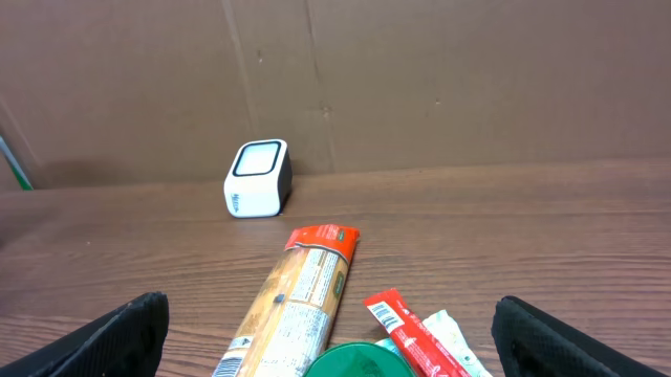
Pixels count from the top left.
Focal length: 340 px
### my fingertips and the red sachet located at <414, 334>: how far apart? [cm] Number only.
18.5

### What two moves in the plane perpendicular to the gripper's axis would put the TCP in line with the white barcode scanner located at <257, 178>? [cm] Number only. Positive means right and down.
(-11.8, 13.4)

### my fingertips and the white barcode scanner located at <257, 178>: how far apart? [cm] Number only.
44.6

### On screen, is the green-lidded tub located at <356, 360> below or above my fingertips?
below

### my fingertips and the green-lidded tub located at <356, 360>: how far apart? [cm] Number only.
11.8

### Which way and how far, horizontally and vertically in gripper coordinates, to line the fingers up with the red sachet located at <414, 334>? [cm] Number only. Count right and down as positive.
(6.0, 13.4)

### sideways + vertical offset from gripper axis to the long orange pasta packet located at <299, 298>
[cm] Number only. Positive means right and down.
(-3.1, 15.2)

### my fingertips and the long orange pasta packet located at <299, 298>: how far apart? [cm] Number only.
22.9

